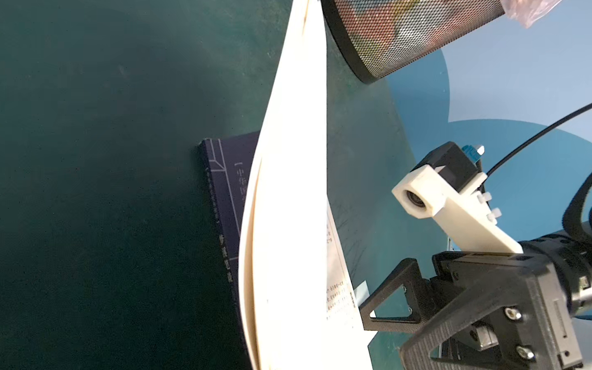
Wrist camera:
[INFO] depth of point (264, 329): 8 cm
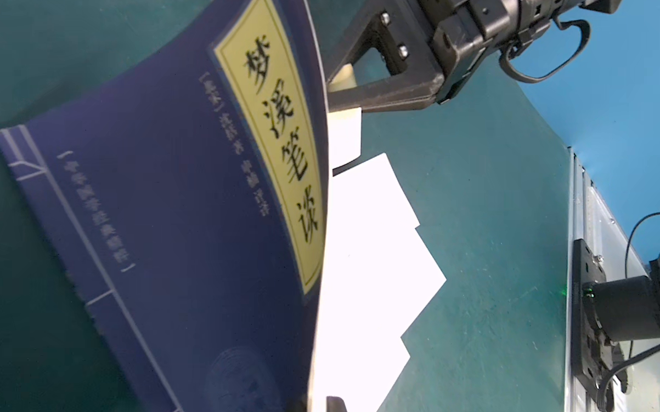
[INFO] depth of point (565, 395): 35 cm
